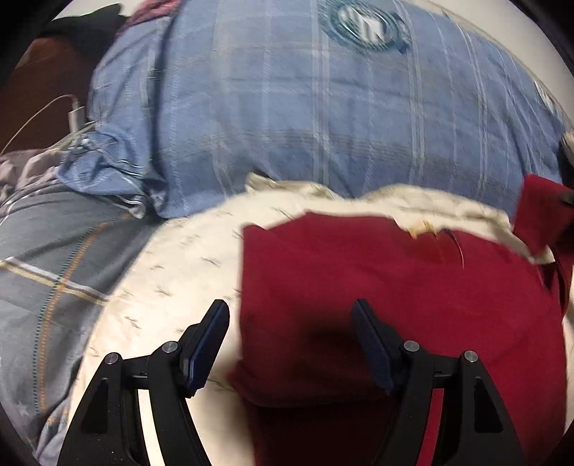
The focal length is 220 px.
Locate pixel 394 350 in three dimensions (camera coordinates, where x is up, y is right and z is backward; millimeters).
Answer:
(-40, 40, -71)

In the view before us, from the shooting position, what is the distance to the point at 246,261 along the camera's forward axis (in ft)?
0.594

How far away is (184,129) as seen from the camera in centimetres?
27.5

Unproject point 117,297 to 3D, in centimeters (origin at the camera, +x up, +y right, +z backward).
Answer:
(-5.9, -19.1, -18.8)

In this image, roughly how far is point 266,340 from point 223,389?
48mm

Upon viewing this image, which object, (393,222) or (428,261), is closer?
(428,261)

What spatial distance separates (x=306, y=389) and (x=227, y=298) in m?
0.099

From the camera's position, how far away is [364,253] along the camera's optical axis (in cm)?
20.3

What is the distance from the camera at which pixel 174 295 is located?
178mm

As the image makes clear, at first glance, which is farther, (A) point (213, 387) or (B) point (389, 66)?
(B) point (389, 66)

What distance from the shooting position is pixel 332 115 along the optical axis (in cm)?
26.2

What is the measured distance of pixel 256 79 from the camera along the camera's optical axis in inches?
9.76

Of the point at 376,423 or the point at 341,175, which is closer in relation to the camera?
the point at 376,423

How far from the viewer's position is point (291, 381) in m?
0.116

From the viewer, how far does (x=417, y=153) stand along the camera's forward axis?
0.887ft

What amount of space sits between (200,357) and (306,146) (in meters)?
0.277

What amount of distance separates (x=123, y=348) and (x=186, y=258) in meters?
0.116
